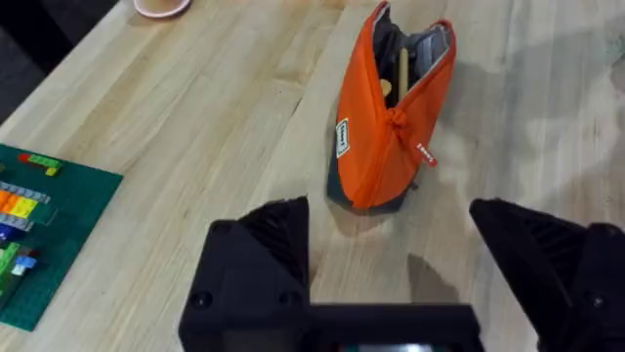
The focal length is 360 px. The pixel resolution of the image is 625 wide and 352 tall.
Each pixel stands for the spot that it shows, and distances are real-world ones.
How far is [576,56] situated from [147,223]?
0.559 meters

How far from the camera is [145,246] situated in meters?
0.348

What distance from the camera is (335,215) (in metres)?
0.362

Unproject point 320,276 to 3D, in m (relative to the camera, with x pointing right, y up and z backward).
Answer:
(0.010, -0.090, -0.333)

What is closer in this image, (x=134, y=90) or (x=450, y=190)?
(x=450, y=190)

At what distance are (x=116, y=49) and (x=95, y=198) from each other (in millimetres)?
223

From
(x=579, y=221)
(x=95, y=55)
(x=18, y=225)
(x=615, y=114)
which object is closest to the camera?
(x=18, y=225)

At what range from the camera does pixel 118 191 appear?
376mm

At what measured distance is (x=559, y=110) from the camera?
42.1 cm

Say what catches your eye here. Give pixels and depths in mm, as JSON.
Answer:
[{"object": "bag", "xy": [376, 138], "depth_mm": 299}]

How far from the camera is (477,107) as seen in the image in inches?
16.72

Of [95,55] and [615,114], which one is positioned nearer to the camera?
[615,114]

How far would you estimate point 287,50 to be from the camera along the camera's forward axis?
470 mm

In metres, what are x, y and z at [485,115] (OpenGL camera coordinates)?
(0.207, 0.075, -0.418)

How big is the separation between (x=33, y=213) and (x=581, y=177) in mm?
526

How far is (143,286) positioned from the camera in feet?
1.081

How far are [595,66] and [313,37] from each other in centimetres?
36.2

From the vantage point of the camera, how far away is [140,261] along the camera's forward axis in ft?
1.118
